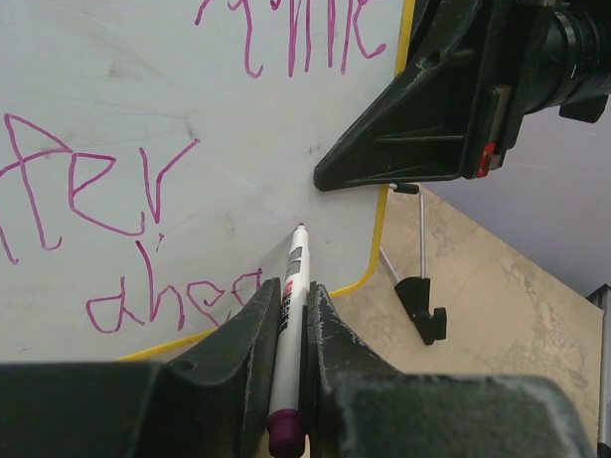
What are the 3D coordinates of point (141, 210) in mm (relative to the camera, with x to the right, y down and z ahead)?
(-73, -8, 173)

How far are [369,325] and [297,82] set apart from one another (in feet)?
0.891

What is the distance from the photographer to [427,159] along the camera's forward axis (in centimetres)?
21.4

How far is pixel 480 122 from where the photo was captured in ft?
0.630

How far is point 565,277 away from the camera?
1.872ft

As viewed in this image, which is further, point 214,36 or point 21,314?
point 21,314

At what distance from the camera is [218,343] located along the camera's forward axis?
0.085 meters

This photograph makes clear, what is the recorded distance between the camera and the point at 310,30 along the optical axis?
163 millimetres

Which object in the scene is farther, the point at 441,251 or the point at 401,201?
the point at 401,201

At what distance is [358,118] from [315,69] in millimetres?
35

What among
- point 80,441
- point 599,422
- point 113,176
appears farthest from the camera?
point 599,422

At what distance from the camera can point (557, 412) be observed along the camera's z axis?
0.033m

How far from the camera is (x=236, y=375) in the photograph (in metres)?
0.065

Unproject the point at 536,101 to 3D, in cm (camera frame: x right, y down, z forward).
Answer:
(12.8, -7.0, 20.9)

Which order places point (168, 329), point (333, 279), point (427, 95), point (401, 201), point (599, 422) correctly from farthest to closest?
1. point (401, 201)
2. point (599, 422)
3. point (333, 279)
4. point (168, 329)
5. point (427, 95)

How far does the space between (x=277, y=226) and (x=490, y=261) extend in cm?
40.4

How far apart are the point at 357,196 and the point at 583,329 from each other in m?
0.435

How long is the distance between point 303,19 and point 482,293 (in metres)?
0.409

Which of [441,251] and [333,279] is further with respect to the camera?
[441,251]

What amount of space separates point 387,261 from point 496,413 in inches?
16.44

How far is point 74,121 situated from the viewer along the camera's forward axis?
145 mm

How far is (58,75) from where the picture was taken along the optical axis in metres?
0.136

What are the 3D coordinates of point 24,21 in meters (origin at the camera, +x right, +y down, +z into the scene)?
(-0.090, -0.066, 0.126)
